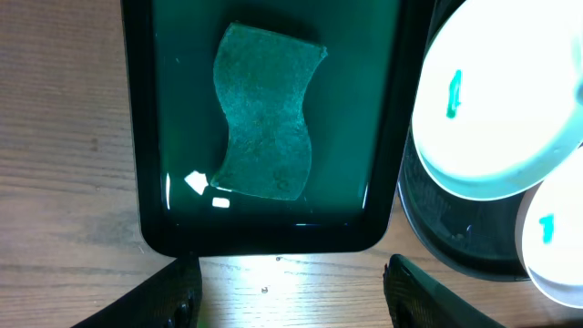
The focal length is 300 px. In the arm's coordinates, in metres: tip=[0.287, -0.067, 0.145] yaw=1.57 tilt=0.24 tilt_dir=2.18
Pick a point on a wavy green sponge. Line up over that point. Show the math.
Wavy green sponge: at (265, 123)
Going straight down, the gripper lands at: (258, 158)
Offset right in the picture ≈ 0.006 m
Offset up in the picture ≈ 0.024 m
Picture right, in the arm's axes = (cos(yaw), sin(yaw)) = (cos(1.57), sin(1.57)) = (0.001, 1.000)
Picture up, in the arm's axes = (-sin(yaw), cos(yaw)) = (-1.000, 0.001)
Move = offset right * picture right + offset up * picture up = 0.006 * (0.001, 1.000) + 0.024 * (-1.000, 0.001) = (-0.024, 0.006) m
New position = tip + move = (0.287, -0.067) + (-0.024, 0.006) = (0.263, -0.061) m
Length of the move = sqrt((-0.024)^2 + 0.006^2) = 0.025 m
Lined up before the move (within 0.02 m)? 0.025 >= 0.02, so no
